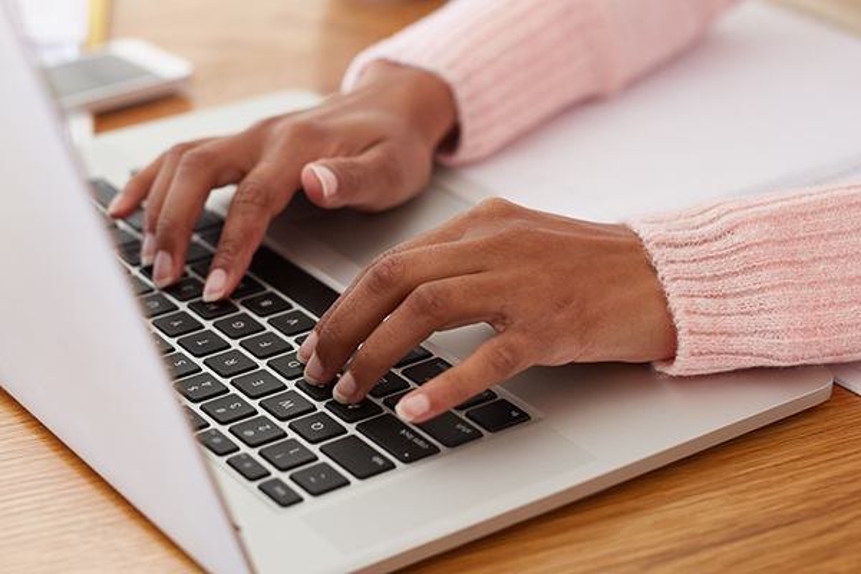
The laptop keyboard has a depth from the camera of 0.723 m.
